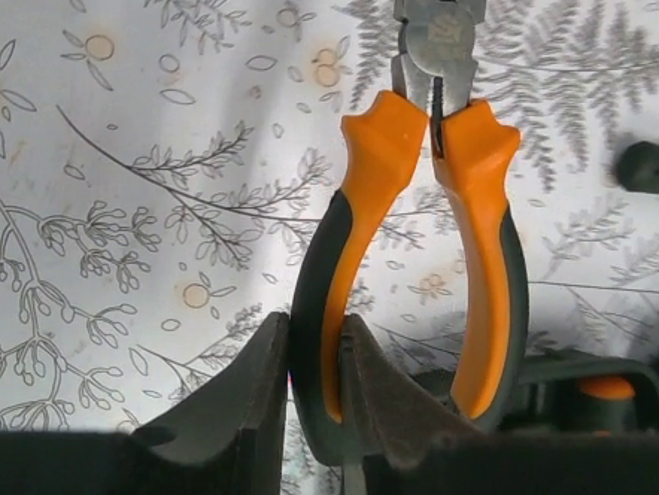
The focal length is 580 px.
(1) Point [99, 374] and point [610, 154]: which of them is farther from the lens?
Solution: point [610, 154]
(2) Point [498, 486] and point [585, 145]: which of them is farther from the lens?
Solution: point [585, 145]
(3) Point [336, 351] and point [120, 366]: which of them is farther from the lens?
Solution: point [120, 366]
(4) distance from camera to point [137, 360]? Report lengths in millimeters.
Solution: 206
